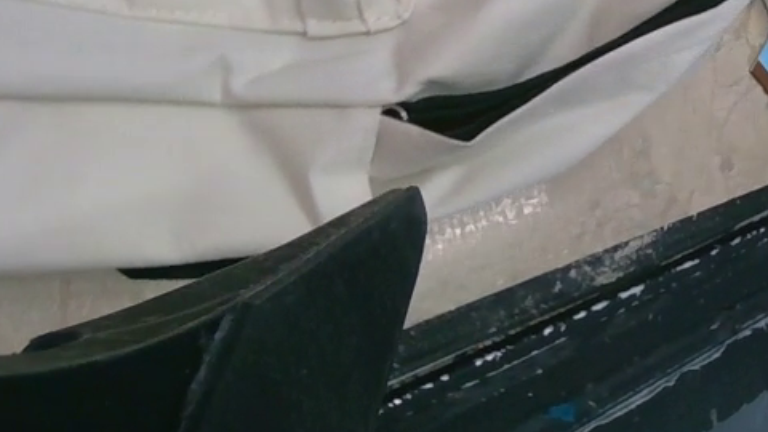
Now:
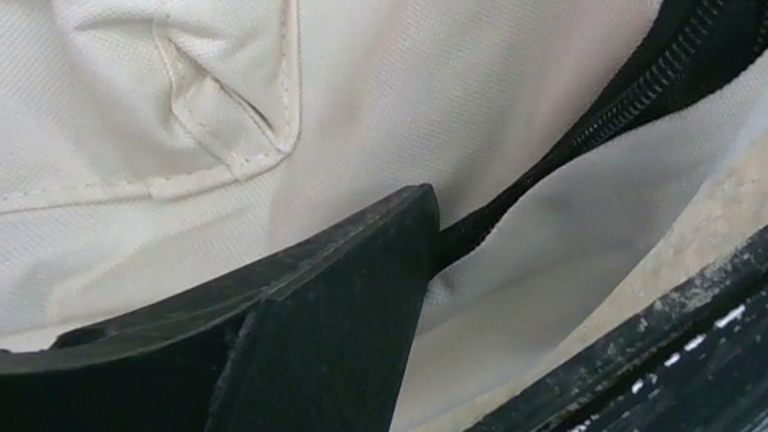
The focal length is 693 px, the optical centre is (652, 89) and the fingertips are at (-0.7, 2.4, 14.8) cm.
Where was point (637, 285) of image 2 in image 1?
[564, 242]
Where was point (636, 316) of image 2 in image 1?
[554, 273]
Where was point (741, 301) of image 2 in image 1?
[642, 281]
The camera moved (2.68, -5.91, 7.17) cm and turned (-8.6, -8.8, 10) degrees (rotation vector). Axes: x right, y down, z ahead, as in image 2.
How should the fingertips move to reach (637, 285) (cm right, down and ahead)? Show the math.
In image 1: (564, 242)
Lens distortion: small
Corrected for the turn = (564, 242) rotated by (8.6, 8.8, -10) degrees = (690, 139)
Parallax in y = 139 - 285 = -146 px
Pixels from centre = 139 - 89 = 50 px
Depth = (focal length × move down - pixels from centre × move ahead) / parallax = (693 × (-5.91) - 50 × 7.17) / (-146) = (-4095.63 - 358.5) / (-146) = -4454.13 / (-146) = 30.5 cm
Right of the camera = (x - centre x) × depth / focal length = (637 - 652) × 30.5 / 693 = -0.7 cm
Down from the camera = (y - centre y) × depth / focal length = (285 - 89) × 30.5 / 693 = 8.6 cm
From the fingertips = (right, down, depth) - fingertips = (-0.7, 8.6, 30.5) - (-0.7, 2.4, 14.8) = (0.0, 6.2, 15.7) cm
If I closed now, would that point be between the fingertips? no
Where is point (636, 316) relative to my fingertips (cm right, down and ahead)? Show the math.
In image 1: (554, 273)
Lens distortion: small
Corrected for the turn = (554, 273) rotated by (8.6, 8.8, -10) degrees = (685, 169)
Parallax in y = 169 - 316 = -147 px
Pixels from centre = 169 - 89 = 80 px
Depth = (focal length × move down - pixels from centre × move ahead) / parallax = (693 × (-5.91) - 80 × 7.17) / (-147) = (-4095.63 - 573.6) / (-147) = -4669.23 / (-147) = 31.8 cm
Right of the camera = (x - centre x) × depth / focal length = (636 - 652) × 31.8 / 693 = -0.7 cm
Down from the camera = (y - centre y) × depth / focal length = (316 - 89) × 31.8 / 693 = 10.4 cm
From the fingertips = (right, down, depth) - fingertips = (-0.7, 10.4, 31.8) - (-0.7, 2.4, 14.8) = (0.0, 8.0, 17.0) cm
If I closed now, would that point be between the fingertips? no
